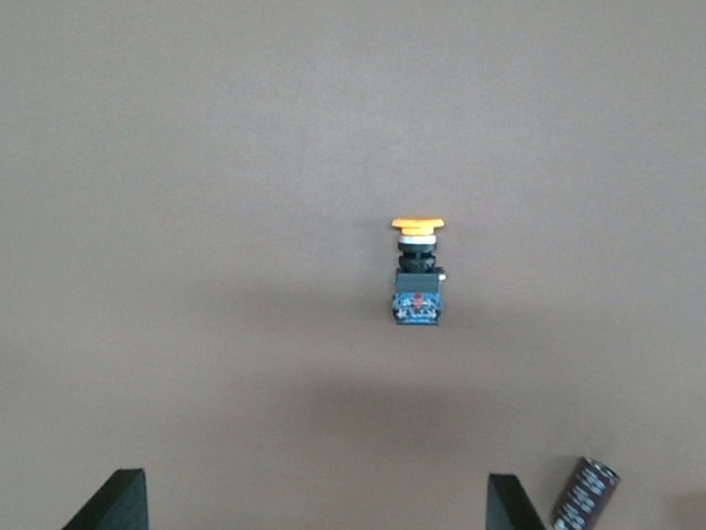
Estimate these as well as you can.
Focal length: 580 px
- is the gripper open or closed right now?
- open
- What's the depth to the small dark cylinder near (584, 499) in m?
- 0.443 metres
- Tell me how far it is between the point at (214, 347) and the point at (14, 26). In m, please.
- 0.294 metres
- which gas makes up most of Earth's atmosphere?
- nitrogen
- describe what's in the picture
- A yellow-topped push-button switch with a blue base lies on a plain greyish-beige surface, with two dark gripper fingers at the bottom edge and a dark cylinder with white print near the right one.
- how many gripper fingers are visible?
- Two gripper fingers are visible.
